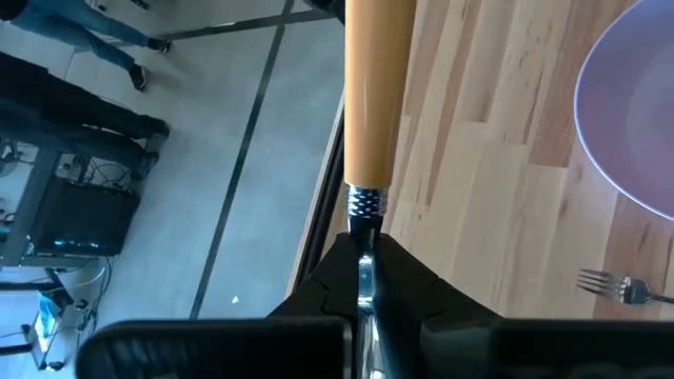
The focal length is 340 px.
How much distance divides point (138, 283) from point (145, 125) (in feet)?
3.428

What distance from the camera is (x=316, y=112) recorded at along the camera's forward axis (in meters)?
1.634

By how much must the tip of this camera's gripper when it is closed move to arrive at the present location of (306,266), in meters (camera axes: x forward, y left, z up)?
(0.378, 0.057, -0.087)

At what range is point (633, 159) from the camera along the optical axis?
12.59 inches

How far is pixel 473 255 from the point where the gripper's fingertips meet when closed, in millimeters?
314

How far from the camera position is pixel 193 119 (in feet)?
7.226

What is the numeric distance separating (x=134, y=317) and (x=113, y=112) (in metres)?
1.313

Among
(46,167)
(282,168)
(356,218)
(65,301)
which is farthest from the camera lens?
(65,301)

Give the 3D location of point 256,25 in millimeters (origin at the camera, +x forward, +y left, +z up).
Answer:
(2046, 503, 1007)

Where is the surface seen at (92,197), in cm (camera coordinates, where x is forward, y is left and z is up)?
(212.3, 155.7, -3.1)

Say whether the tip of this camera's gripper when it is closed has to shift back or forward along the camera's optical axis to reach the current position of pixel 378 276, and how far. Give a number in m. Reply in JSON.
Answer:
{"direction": "back", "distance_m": 0.023}

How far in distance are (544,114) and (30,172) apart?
2.527m

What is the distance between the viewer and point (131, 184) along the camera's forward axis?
97.14 inches

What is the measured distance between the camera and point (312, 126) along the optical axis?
1.632 metres

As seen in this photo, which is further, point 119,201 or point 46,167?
point 119,201

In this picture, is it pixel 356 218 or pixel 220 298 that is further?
pixel 220 298

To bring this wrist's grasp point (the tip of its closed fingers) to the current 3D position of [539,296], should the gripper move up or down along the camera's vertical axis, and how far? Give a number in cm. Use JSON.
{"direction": "down", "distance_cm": 8.6}

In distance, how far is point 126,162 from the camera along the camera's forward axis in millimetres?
2248

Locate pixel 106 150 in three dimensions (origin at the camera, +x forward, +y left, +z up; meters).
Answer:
(2.111, 1.455, 0.266)

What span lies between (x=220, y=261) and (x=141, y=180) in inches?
42.38

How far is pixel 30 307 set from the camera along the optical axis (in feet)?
9.275

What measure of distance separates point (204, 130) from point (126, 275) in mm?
1137

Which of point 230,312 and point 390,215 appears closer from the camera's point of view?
point 390,215

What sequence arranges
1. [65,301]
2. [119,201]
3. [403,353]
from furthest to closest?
[65,301], [119,201], [403,353]

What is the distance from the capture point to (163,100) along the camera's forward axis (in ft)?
8.010

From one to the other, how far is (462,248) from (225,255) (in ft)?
5.256

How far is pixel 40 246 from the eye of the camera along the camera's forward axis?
1.973 m
